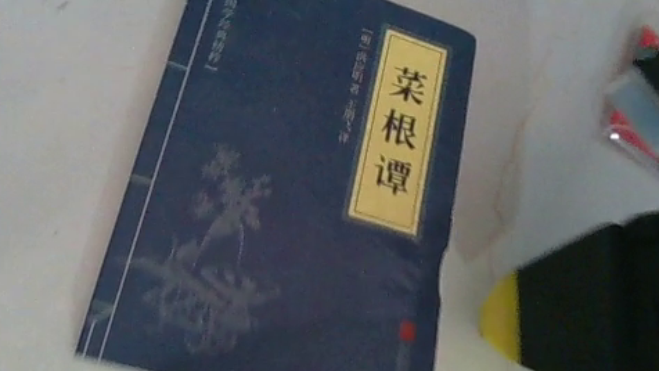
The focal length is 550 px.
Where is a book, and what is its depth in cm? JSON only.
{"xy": [290, 197], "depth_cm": 21.9}
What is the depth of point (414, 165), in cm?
23.6
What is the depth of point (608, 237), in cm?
17.6
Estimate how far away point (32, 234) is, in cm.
19.8
